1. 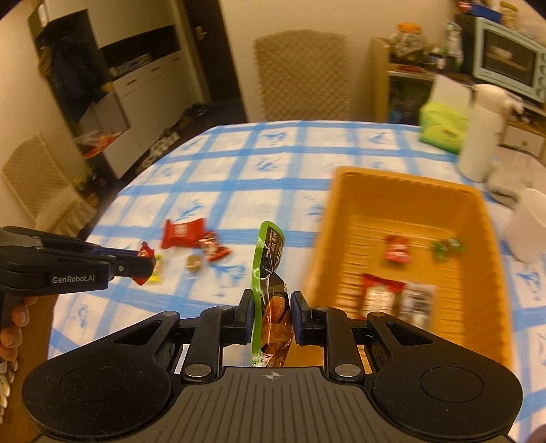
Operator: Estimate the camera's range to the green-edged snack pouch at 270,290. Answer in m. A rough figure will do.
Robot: 0.14 meters
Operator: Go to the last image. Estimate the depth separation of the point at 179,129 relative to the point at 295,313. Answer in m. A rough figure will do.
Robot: 2.42 meters
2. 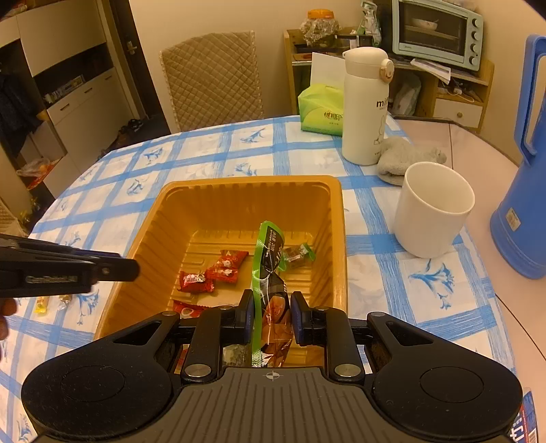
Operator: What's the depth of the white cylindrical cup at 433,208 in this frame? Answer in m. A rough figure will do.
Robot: 0.20 meters
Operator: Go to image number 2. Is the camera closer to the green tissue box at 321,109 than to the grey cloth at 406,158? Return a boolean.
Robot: false
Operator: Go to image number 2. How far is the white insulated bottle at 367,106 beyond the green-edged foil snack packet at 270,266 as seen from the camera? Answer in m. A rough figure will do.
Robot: 0.17 meters
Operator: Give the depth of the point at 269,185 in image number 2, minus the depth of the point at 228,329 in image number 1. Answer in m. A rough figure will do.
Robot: 0.19 meters
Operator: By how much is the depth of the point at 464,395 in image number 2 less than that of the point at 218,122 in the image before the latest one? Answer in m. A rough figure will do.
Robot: 2.51 meters
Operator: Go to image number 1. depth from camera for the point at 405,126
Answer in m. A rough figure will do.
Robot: 0.52 meters
